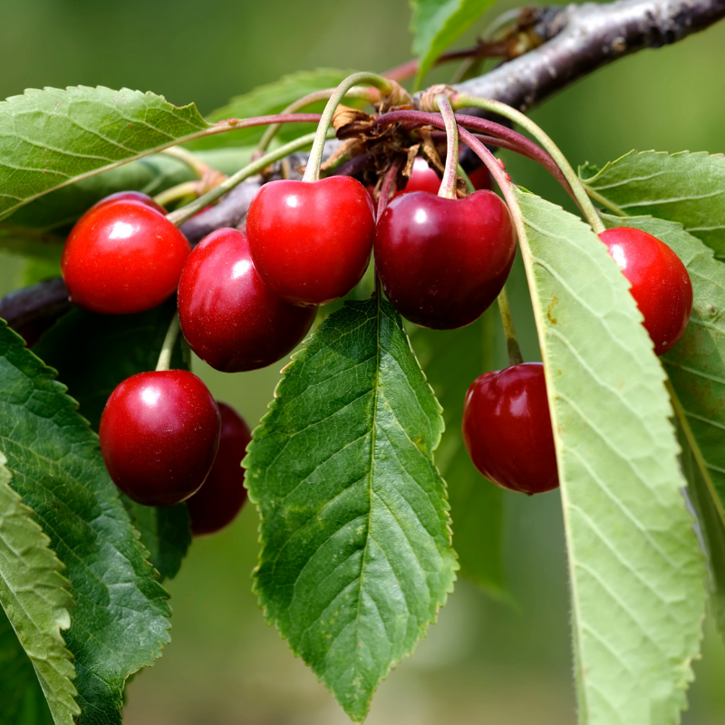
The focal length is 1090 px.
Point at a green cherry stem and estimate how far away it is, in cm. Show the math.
Position in the image: (238, 178)
Opposite edges: (169, 220), (316, 133)
Span in pixels = √((316 - 169)² + (220 - 133)²) = 171 px
Real span ≈ 2.9 cm
Distance = focal length × real span / span in pixels = 1090 × 2.9 / 171 = 18.5 cm
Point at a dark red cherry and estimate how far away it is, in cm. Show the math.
Position in the image: (235, 307)
Opposite edges: (195, 247), (275, 362)
Span in pixels = √((275 - 195)² + (362 - 247)²) = 140 px
Real span ≈ 2.1 cm
Distance = focal length × real span / span in pixels = 1090 × 2.1 / 140 = 16.4 cm
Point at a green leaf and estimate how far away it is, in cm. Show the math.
Position in the image: (352, 504)
Opposite edges: (352, 304), (352, 718)
Span in pixels = 718 - 304 = 414 px
Real span ≈ 6.3 cm
Distance = focal length × real span / span in pixels = 1090 × 6.3 / 414 = 16.6 cm
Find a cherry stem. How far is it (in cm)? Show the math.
Position in the image: (495, 132)
Opposite edges: (384, 114), (578, 201)
Span in pixels = √((578 - 384)² + (201 - 114)²) = 213 px
Real span ≈ 3.4 cm
Distance = focal length × real span / span in pixels = 1090 × 3.4 / 213 = 17.4 cm
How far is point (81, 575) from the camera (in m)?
0.17
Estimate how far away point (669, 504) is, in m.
0.14
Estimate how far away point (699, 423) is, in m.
0.18
